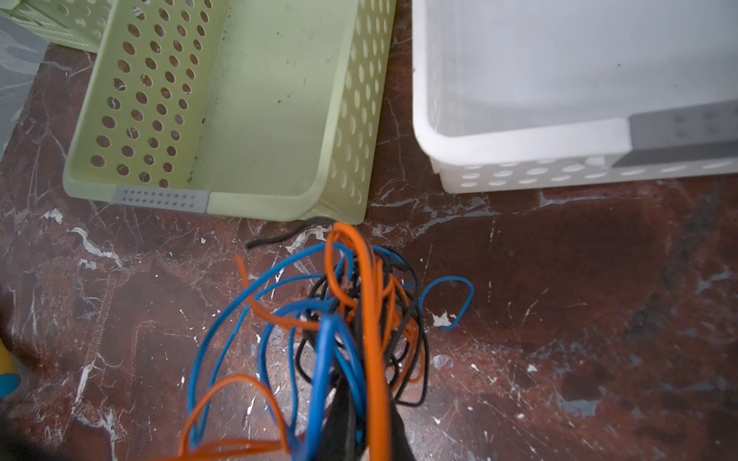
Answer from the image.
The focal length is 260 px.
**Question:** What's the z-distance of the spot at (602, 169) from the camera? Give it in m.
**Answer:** 0.121

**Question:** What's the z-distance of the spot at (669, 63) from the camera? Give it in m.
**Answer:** 0.143

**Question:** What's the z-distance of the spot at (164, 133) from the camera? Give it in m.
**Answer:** 0.237

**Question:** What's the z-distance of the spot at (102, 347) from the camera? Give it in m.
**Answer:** 0.268

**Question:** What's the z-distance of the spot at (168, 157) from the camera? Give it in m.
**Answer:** 0.242

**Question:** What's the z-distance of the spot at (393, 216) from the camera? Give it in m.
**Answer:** 0.186

